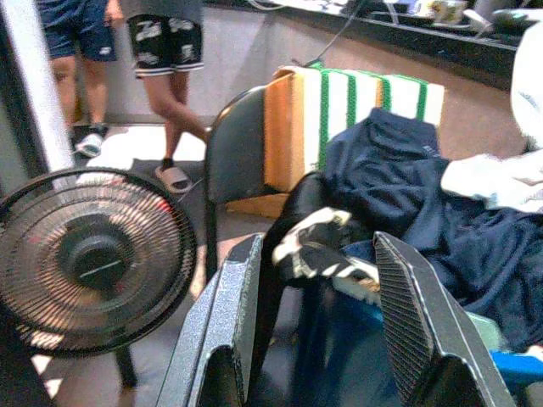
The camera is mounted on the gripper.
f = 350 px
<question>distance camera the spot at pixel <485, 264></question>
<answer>The camera is 31.5 cm from the spot at pixel <485, 264>.</answer>
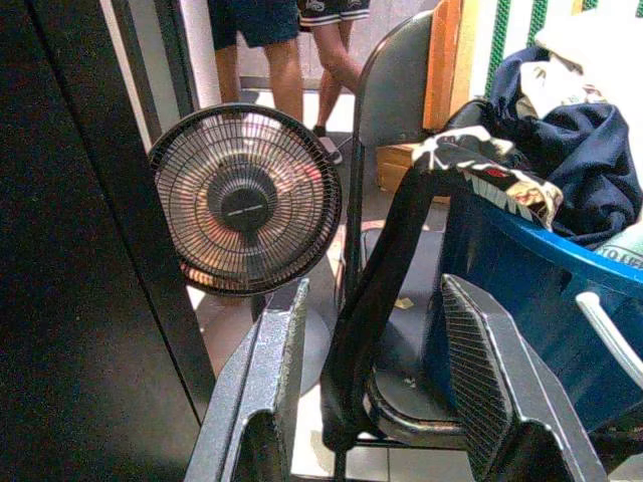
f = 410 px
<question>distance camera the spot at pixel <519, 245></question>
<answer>The camera is 29.2 cm from the spot at pixel <519, 245>.</answer>
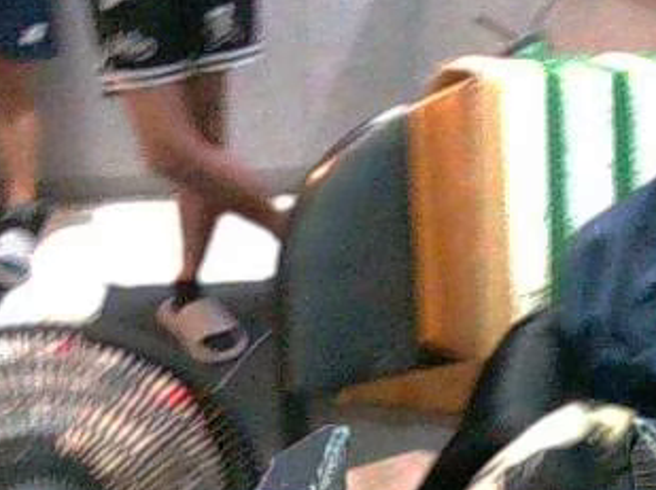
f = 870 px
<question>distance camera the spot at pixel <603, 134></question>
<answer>The camera is 46.4 cm from the spot at pixel <603, 134>.</answer>
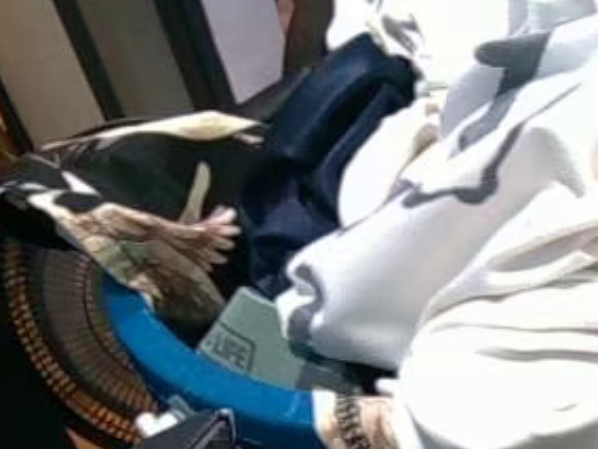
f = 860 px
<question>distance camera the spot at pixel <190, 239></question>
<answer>The camera is 35.6 cm from the spot at pixel <190, 239>.</answer>
